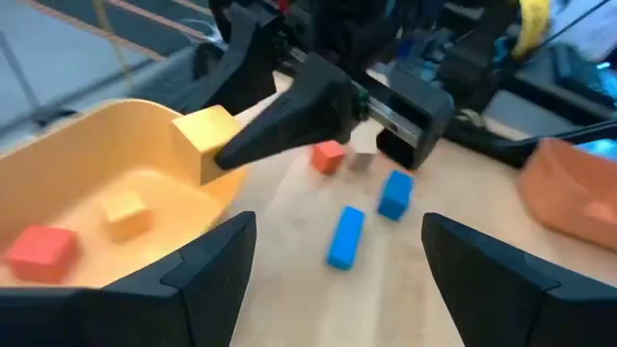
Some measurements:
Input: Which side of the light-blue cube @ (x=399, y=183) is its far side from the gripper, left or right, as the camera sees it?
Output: Right
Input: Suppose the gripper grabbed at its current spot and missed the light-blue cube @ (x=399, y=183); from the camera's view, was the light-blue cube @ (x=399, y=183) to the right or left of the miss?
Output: Right
